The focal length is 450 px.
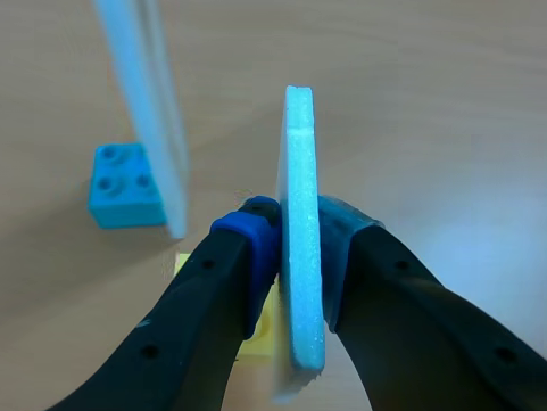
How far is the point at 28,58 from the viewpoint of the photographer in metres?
0.237

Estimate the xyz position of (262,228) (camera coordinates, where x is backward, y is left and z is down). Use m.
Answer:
(-0.105, 0.003, 0.005)

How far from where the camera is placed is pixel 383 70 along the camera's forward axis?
0.247m

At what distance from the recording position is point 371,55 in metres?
0.252

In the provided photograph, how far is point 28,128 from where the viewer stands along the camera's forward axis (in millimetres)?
215

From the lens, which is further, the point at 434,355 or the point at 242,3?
the point at 242,3

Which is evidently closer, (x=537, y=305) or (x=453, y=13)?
(x=537, y=305)

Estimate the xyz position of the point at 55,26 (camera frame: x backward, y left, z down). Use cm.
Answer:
(-25.1, 12.7, -10.4)

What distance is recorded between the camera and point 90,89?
0.228 meters

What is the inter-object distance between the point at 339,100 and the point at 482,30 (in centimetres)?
11.0

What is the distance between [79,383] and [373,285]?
4.87 inches

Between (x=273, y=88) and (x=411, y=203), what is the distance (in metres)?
0.092

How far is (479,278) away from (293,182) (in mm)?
127

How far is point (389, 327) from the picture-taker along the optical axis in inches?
3.42

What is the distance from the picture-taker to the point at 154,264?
0.605 feet

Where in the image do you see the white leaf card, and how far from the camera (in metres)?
(300,166), 0.100 metres

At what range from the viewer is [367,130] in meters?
0.225

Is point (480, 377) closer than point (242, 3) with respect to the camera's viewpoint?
Yes

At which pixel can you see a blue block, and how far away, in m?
(125, 186), 0.177 m
